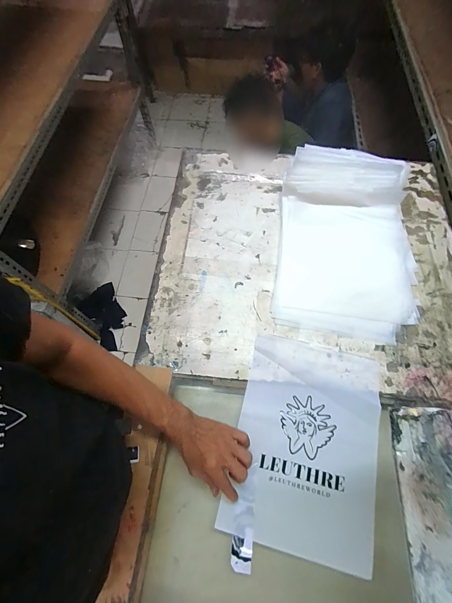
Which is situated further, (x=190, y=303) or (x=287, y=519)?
(x=190, y=303)

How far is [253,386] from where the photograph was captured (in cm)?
52.3

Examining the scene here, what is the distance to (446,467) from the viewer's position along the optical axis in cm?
17.1

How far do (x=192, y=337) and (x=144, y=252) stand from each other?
113.3 centimetres

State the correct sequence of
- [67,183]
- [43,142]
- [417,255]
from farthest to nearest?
[67,183] > [43,142] > [417,255]

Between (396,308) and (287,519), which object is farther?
(396,308)

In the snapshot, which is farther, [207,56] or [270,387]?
[207,56]

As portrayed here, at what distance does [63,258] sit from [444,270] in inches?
49.19

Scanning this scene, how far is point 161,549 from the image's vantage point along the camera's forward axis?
0.457 meters

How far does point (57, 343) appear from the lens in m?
0.353

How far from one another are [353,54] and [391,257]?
49.17 inches

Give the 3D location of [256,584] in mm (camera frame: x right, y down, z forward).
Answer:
(50, 464, 435)

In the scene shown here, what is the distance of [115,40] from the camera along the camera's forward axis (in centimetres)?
197.3

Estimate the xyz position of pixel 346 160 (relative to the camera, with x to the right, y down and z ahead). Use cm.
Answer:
(28.0, -32.6, 61.5)

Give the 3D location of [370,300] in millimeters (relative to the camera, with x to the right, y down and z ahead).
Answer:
(309, -1, 568)

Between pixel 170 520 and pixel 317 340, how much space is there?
1.414 feet

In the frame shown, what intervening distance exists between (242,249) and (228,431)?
1.318 feet

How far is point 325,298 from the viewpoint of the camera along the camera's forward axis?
58.5 cm

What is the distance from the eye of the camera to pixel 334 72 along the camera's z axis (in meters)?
1.303

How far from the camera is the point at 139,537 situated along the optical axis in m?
0.429

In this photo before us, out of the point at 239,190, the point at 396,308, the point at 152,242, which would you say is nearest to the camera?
the point at 396,308

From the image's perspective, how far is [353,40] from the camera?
1227 mm

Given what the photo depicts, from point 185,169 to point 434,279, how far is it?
67.9cm
